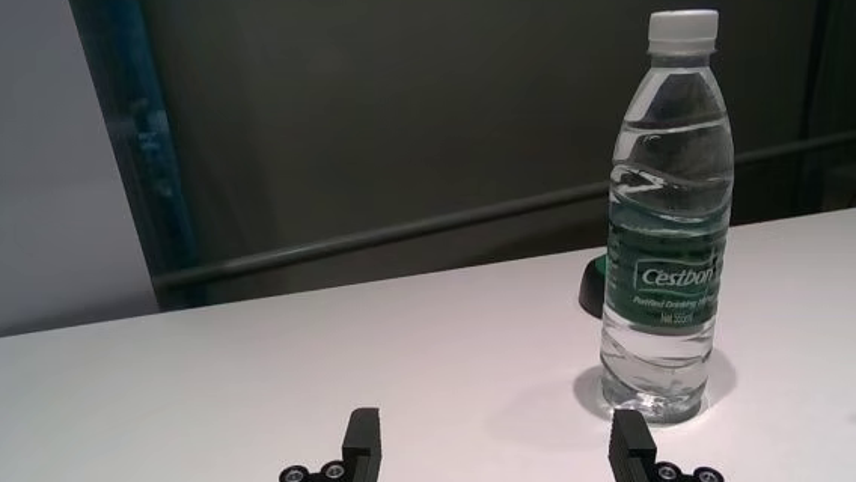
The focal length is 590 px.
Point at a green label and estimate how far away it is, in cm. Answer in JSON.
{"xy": [662, 277], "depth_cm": 31.6}
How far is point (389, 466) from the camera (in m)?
0.34
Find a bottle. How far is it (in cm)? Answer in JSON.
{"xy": [672, 175], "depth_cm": 29.6}
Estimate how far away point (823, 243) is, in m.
0.58
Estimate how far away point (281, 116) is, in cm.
90.7
